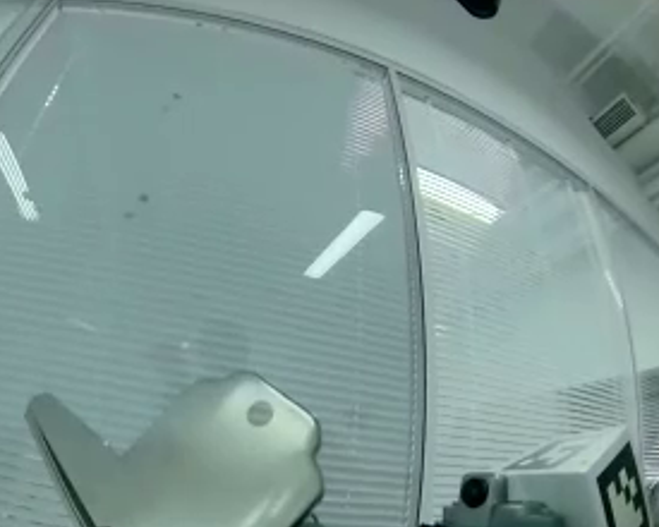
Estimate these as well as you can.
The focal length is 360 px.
range the point at (x=166, y=276) to the point at (x=85, y=247) (cm)	18.6
line length the point at (x=449, y=487) to the point at (x=3, y=211) (cm)	119.3
the point at (x=85, y=247) range from camera (cm)	64.0
extra camera distance the point at (x=70, y=49) compared to the point at (x=449, y=487) (cm)	16.2
sensor-to-point at (x=415, y=200) distance (cm)	112.8
lens-to-point at (x=346, y=209) distance (cm)	98.6
